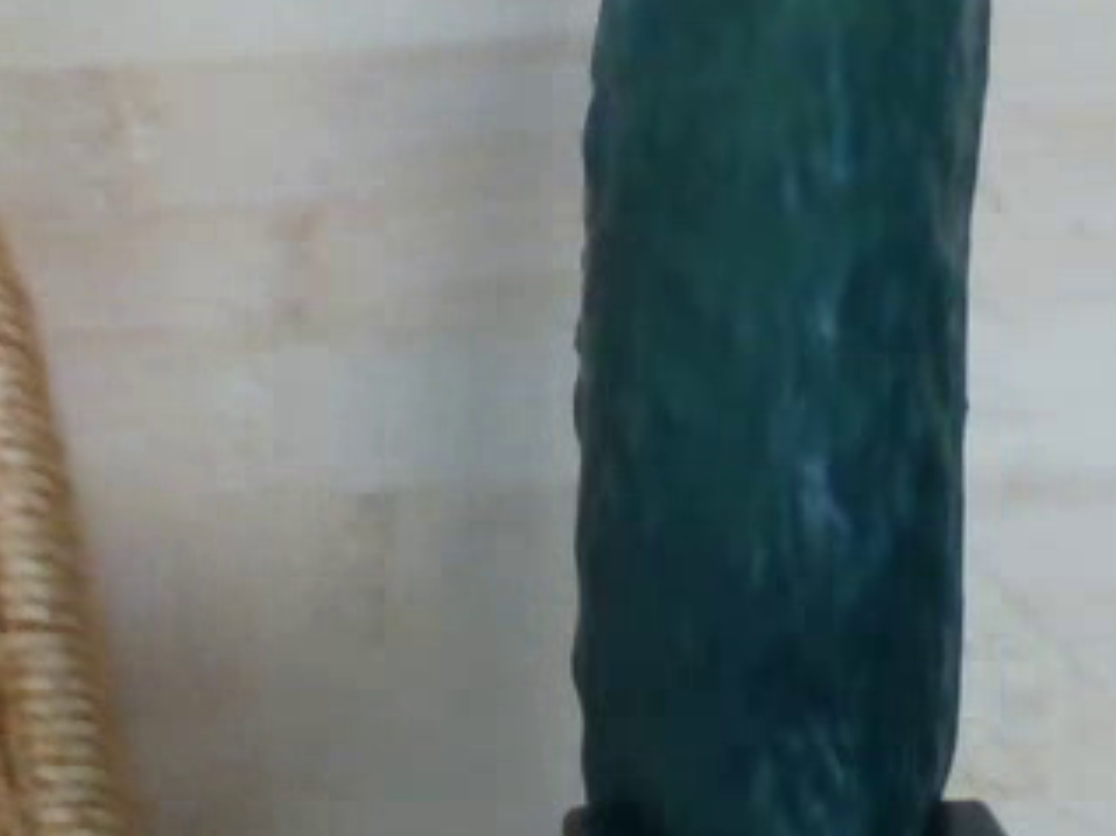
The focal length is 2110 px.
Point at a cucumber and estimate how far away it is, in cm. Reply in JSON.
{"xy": [785, 113], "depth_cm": 17.9}
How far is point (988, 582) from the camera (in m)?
0.31
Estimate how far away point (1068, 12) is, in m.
0.32
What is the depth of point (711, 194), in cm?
18.2
